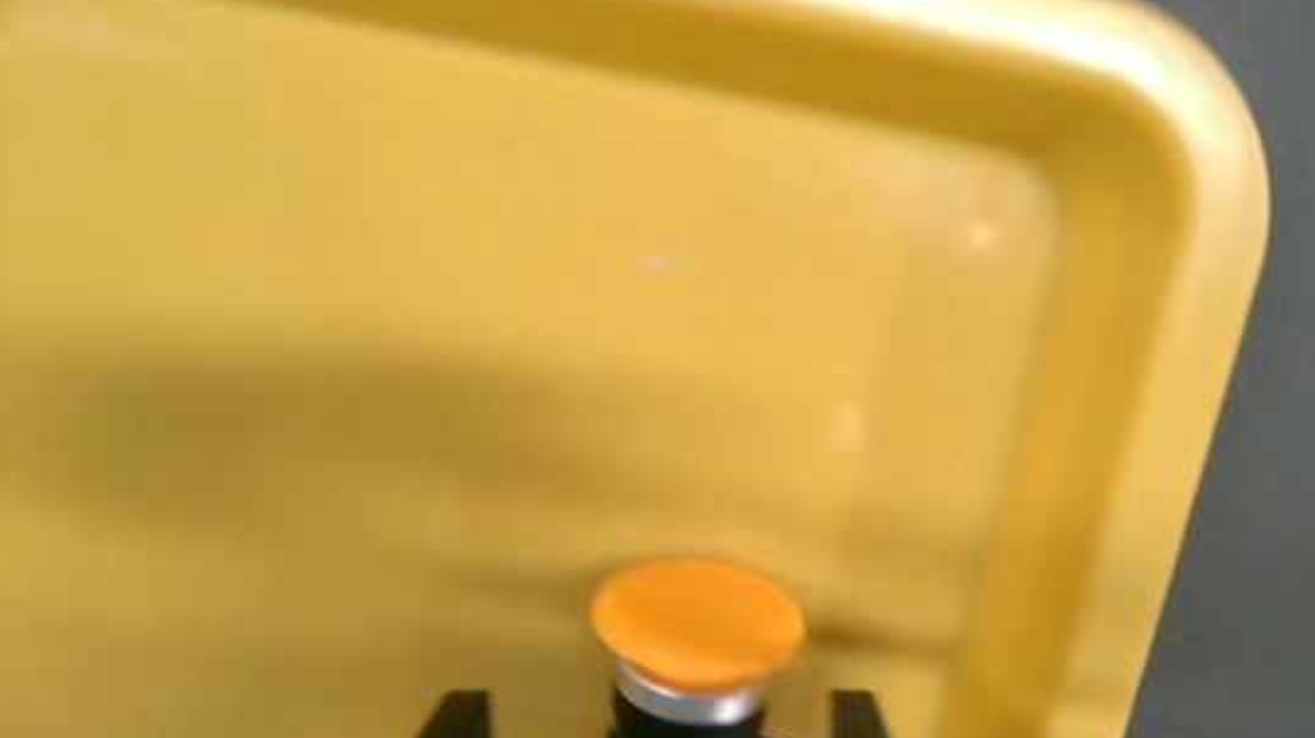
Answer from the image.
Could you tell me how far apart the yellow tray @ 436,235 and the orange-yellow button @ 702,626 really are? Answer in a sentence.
The yellow tray @ 436,235 and the orange-yellow button @ 702,626 sit about 0.089 metres from each other.
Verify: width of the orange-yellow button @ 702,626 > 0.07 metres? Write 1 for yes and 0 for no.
0
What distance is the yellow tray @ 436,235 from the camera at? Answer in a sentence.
In this image, the depth of the yellow tray @ 436,235 is roughly 0.181 metres.
